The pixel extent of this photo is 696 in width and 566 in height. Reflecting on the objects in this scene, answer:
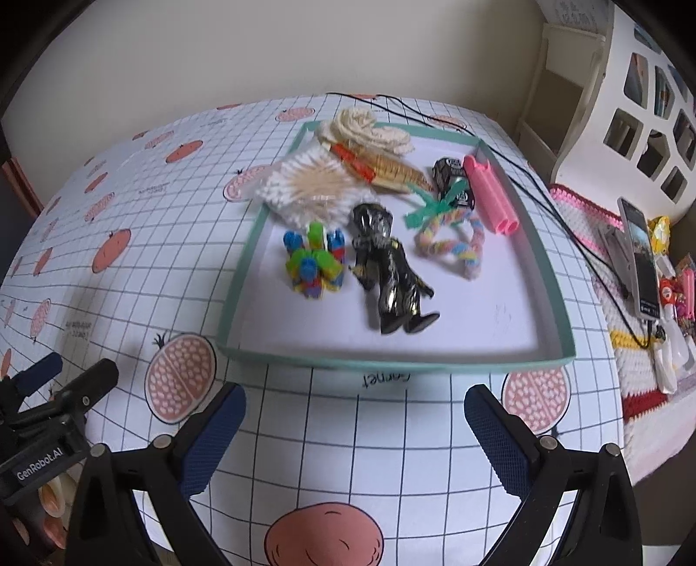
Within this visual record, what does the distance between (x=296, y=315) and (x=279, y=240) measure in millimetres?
73

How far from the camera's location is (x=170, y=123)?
422 millimetres

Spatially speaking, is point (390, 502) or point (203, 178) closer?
point (390, 502)

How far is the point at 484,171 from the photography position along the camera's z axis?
0.235 m

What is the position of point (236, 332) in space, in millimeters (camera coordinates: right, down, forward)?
(-76, 17, 163)

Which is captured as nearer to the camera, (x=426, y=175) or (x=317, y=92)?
(x=426, y=175)

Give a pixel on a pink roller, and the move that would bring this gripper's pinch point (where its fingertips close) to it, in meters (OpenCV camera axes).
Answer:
(490, 194), offset (0.132, -0.145, 0.087)

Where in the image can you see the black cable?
(559, 219)

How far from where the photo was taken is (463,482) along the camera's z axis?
126mm

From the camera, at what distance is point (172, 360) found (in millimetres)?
162

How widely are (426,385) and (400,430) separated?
32 mm

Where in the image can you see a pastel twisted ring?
(453, 246)

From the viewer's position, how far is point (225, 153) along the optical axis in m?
0.300

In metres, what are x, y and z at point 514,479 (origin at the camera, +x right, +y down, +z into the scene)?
(0.051, 0.054, 0.059)

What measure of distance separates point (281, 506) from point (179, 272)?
0.201 meters

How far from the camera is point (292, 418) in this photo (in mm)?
148

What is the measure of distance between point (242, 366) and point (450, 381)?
135mm

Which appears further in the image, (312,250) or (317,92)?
(317,92)

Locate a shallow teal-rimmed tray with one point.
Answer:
[394, 360]

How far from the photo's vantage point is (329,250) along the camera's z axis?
0.529 feet

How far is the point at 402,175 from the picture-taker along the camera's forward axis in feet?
0.681

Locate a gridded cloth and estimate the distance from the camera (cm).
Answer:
(383, 427), 14.6 cm
